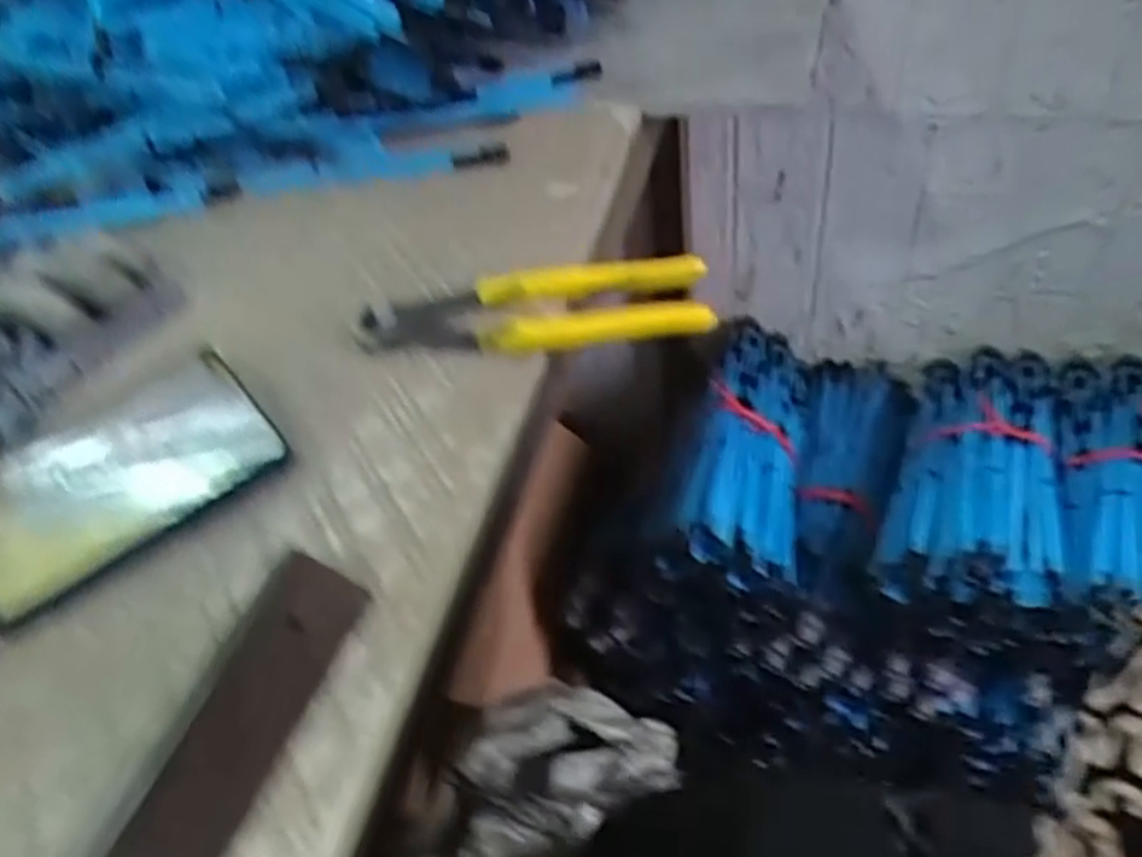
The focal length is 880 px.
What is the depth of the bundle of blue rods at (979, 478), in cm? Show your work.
Edge pixels: (971, 355), (971, 603)
Real span parallel to the image plane ≈ 20.9 cm
Span in the image = 603 - 355 = 248 px
Distance = focal length · real span / span in the image = 880 · 20.9 / 248 = 74.2 cm
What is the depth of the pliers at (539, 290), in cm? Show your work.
Edge pixels: (362, 345), (708, 306)
Real span parallel to the image plane ≈ 16.6 cm
Span in the image = √((708 - 362)² + (345 - 306)²) = 348 px
Distance = focal length · real span / span in the image = 880 · 16.6 / 348 = 42.0 cm
